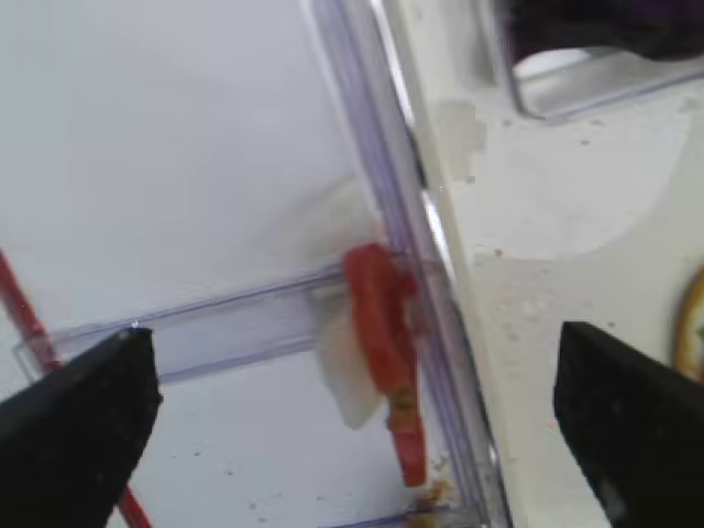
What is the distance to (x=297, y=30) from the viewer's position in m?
0.19

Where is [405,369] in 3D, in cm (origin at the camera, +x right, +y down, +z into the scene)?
(1.7, 4.4, 18.1)

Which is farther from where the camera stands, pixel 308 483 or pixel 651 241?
pixel 308 483

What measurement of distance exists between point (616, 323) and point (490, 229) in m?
0.07

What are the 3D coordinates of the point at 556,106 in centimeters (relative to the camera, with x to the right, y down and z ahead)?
(7.4, -4.9, 19.9)

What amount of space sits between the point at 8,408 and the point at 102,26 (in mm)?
155

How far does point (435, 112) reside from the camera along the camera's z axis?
20.1 centimetres

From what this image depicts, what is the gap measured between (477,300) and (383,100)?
92mm

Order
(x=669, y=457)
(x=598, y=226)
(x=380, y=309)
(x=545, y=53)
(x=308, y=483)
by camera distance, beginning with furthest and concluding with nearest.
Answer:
(x=308, y=483), (x=598, y=226), (x=545, y=53), (x=380, y=309), (x=669, y=457)

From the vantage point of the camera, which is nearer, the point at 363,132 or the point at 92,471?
the point at 92,471

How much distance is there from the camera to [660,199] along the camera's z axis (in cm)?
21.0

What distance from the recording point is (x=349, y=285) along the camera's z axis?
17.5 centimetres

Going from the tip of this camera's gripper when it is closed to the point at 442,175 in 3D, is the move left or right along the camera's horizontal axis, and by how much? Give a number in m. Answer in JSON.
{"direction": "right", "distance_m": 0.034}

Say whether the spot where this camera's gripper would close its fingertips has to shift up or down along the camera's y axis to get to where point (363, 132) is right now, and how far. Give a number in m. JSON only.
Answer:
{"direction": "up", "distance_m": 0.068}

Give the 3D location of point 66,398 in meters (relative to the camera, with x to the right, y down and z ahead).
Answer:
(-0.046, 0.026, 0.087)

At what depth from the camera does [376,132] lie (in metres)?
0.20

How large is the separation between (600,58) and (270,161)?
126mm

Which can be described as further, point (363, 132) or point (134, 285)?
point (134, 285)

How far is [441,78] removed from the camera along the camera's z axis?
0.20 m

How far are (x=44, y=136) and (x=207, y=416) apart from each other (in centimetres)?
14.0

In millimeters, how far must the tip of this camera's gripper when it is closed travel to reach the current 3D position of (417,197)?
105

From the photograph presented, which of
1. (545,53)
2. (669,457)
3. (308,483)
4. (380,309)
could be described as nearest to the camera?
(669,457)

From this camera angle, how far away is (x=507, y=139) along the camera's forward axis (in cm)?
20.4

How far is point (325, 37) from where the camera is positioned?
0.19 meters

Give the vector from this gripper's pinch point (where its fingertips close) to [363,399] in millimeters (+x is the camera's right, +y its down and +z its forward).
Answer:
(2, 26, 61)

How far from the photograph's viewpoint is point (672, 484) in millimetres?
81

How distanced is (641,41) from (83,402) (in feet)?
0.59
